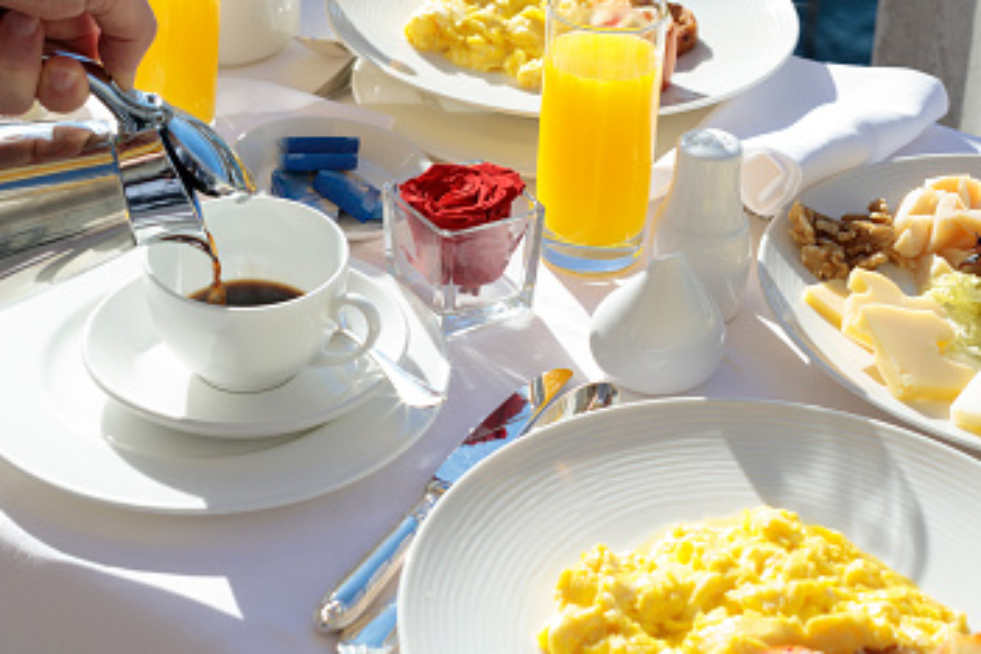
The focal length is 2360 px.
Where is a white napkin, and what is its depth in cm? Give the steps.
Pixel: (820, 127)
Endpoints: (652, 180), (943, 88)
Size in pixels = sqrt((943 - 652)^2 + (180 - 88)^2) = 305 px
Real size ≈ 15.7 cm
Depth = focal length * real size / size in pixels = 2360 * 15.7 / 305 = 121.5 cm
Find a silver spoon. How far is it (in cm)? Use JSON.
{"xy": [387, 616], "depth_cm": 93.9}
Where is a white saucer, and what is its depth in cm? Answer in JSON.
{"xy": [152, 456], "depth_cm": 100.6}
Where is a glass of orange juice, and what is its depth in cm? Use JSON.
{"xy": [599, 124], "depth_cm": 114.9}
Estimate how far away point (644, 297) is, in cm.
104.9
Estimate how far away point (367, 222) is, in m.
1.183
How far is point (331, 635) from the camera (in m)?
0.938
